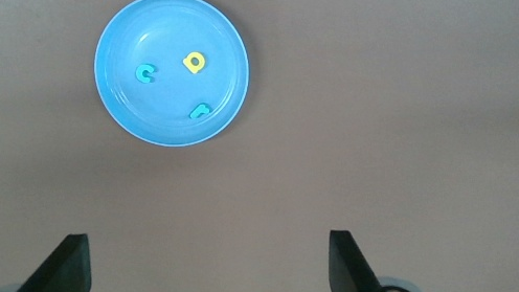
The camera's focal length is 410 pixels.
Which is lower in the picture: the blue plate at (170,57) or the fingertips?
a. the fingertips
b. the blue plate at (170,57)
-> a.
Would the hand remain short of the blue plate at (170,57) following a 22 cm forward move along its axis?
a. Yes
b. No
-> a.
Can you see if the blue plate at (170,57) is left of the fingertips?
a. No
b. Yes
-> b.
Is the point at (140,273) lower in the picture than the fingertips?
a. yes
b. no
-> a.
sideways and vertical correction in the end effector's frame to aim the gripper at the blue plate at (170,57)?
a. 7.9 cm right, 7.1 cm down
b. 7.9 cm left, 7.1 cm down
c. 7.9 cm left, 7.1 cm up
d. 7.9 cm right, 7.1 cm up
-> c.
